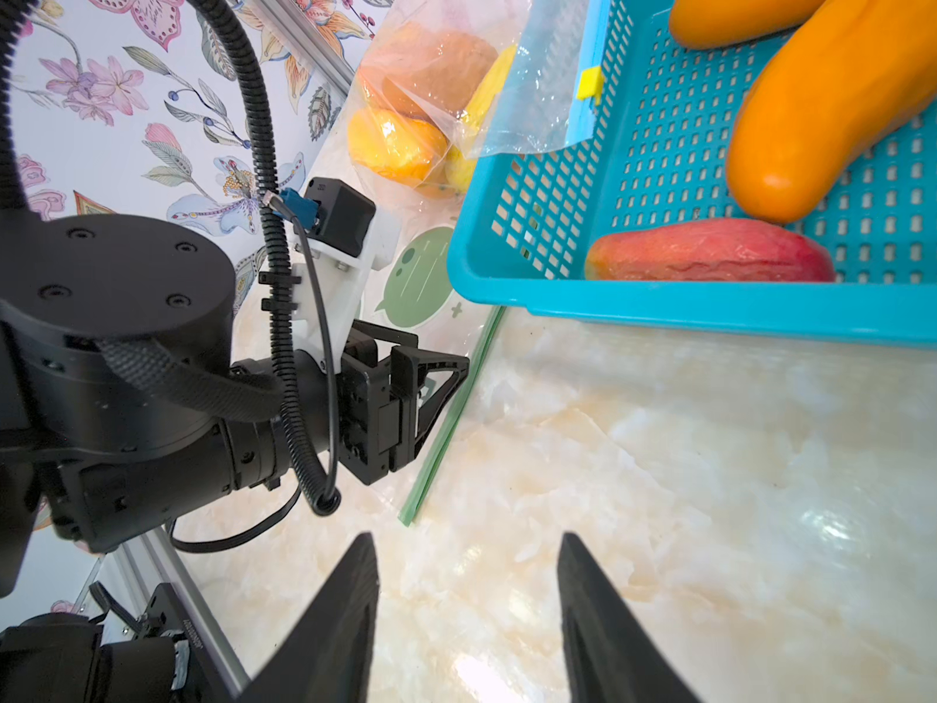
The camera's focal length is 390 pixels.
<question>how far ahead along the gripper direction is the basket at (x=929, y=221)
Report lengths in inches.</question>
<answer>Approximately 5.4in.</answer>
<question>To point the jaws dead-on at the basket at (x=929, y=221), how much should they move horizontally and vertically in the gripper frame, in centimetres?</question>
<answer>22.6cm right / 4.8cm up.</answer>
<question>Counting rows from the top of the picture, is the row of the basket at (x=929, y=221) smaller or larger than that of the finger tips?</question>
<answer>Smaller.</answer>
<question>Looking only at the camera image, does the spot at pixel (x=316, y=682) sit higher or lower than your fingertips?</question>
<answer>Lower.</answer>
